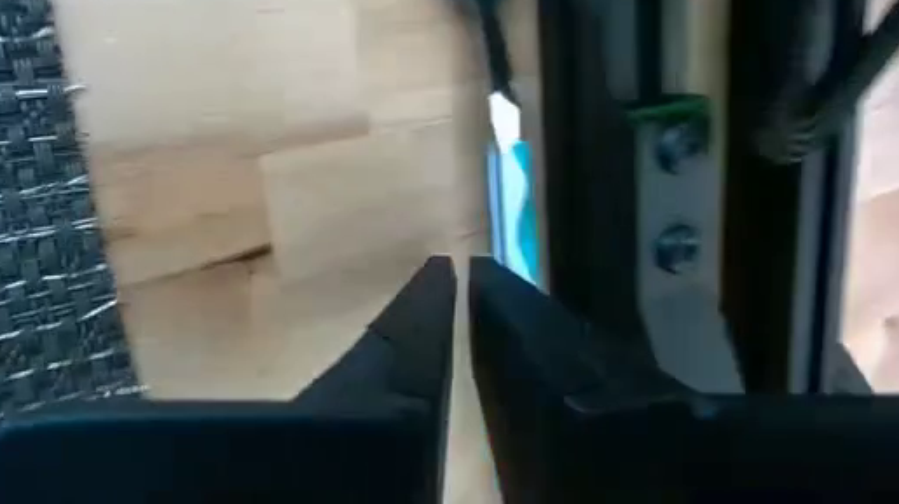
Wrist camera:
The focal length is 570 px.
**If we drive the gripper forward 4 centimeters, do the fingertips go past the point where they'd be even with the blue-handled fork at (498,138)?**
yes

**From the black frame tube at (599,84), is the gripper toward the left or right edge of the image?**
left

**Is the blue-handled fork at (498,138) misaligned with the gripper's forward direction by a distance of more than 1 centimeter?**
yes

